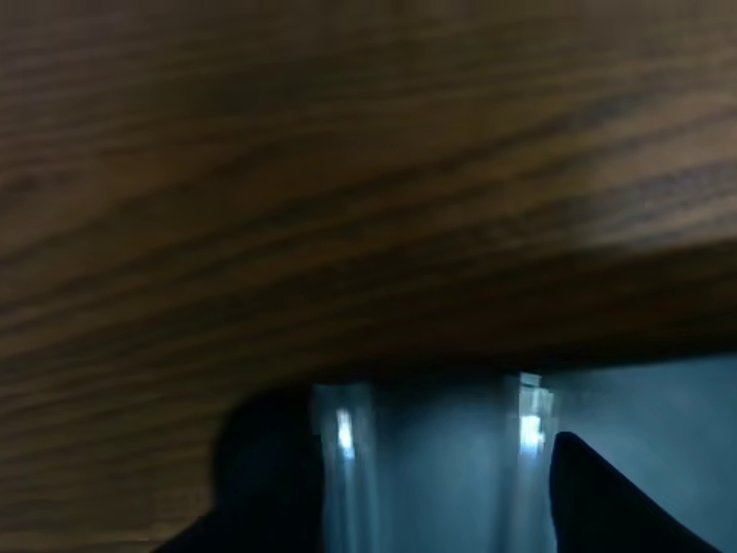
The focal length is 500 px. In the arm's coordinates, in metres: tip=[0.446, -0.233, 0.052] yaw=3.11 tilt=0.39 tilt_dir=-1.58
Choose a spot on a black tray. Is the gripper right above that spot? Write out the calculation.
Black tray: pixel (720, 430)
Going straight down, the gripper lands at: (447, 380)
Gap right in the image ~ 0.082 m
Gap up in the image ~ -0.012 m
Image right, in the arm's axes = (cos(yaw), sin(yaw)) = (cos(3.11), sin(3.11)) = (-1.000, 0.032)
Image up, in the arm's axes = (-sin(yaw), cos(yaw)) = (-0.032, -1.000)
Move = gap right * image right + gap up * image up = 0.082 * (-1.000, 0.032) + (-0.012) * (-0.032, -1.000) = (-0.082, 0.015) m
Target = tip + move = (0.446, -0.233) + (-0.082, 0.015) = (0.364, -0.218) m
Length of the move = sqrt((-0.082)**2 + 0.015**2) = 0.083 m
Lined up (within 0.02 m)? 0.083 >= 0.02, so no
